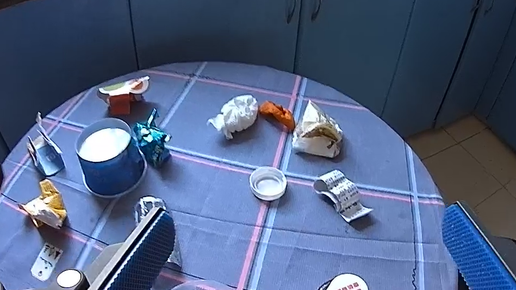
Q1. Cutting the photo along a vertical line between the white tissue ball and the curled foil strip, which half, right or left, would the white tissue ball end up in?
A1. Left

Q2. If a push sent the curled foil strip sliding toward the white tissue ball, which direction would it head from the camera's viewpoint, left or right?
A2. Left

